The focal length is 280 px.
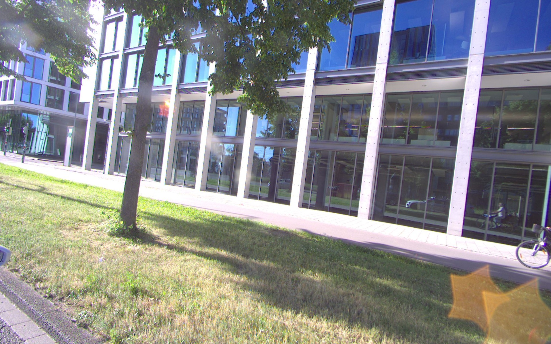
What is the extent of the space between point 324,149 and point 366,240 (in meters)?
9.10

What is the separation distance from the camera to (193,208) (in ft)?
36.0

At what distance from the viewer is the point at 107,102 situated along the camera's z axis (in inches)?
1098

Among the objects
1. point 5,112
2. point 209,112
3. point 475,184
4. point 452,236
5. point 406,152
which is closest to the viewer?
point 452,236

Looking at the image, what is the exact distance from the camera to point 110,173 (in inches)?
1003

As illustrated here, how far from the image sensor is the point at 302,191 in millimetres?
15681

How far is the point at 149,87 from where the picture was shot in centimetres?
539

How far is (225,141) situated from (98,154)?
3992cm

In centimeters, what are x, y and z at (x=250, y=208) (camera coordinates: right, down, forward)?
(-122, 129, 1302)

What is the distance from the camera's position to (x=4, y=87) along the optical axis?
1610 inches

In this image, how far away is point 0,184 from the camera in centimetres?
953

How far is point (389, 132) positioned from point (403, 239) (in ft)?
28.5

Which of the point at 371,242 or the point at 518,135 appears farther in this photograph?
the point at 518,135

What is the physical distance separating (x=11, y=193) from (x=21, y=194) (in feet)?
0.84

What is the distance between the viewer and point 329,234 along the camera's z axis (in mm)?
8995

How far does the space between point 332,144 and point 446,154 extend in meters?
5.79

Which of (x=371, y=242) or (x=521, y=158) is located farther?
(x=521, y=158)

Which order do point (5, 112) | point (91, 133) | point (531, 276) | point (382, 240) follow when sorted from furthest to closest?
point (5, 112)
point (91, 133)
point (382, 240)
point (531, 276)

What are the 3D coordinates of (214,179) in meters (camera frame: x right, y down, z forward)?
(-8.51, -0.06, 38.75)

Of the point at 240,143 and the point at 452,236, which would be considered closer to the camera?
the point at 452,236

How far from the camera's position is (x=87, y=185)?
47.1 feet

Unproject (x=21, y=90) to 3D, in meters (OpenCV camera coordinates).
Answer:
(-34.75, -11.71, 38.48)

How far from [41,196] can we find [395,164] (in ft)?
78.0
